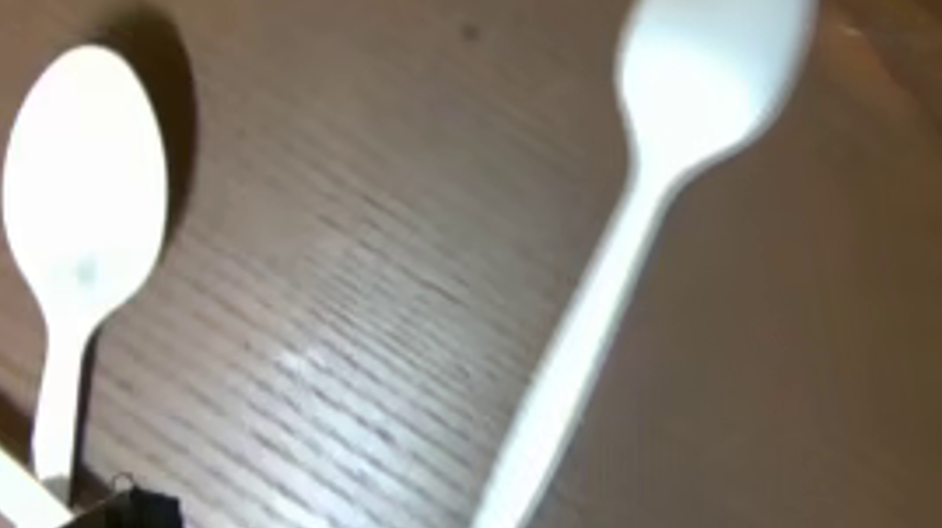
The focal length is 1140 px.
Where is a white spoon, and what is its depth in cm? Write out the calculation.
Position in the image: (85, 166)
Edges: (22, 270), (148, 270)
Size in pixels = 148 - 22 = 126 px
Physical size ~ 2.9 cm
Depth = focal length * physical size / size in pixels = 1140 * 2.9 / 126 = 26.2 cm
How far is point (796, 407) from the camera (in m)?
0.268
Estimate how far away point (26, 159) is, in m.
0.252
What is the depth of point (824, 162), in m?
0.261
